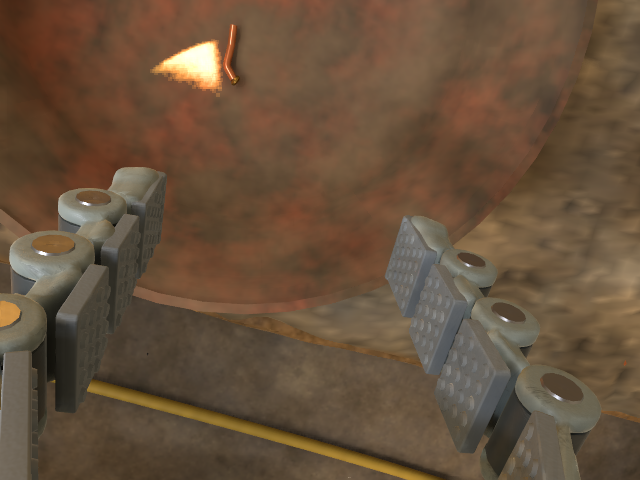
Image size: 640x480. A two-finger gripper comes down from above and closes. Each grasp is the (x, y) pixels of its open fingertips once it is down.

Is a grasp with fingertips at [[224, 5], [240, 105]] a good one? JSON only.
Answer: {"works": true}

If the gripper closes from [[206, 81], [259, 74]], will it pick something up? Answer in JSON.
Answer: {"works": true}

